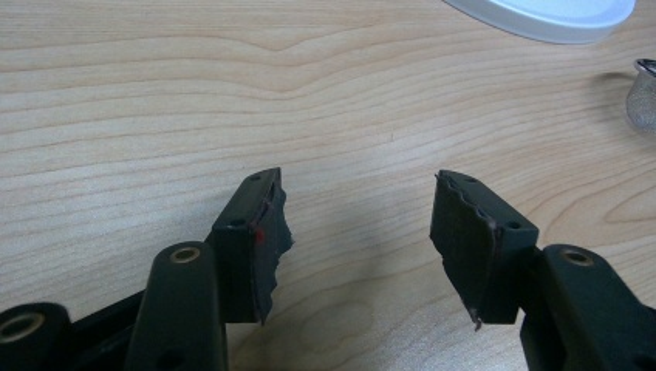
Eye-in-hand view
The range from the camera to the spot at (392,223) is 128 mm.
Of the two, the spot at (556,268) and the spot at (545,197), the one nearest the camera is the spot at (556,268).
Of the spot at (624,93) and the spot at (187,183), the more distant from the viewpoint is the spot at (624,93).
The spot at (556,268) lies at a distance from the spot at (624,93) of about 210 mm.
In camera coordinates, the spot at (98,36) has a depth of 138 mm.
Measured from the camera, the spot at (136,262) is 102 mm away.
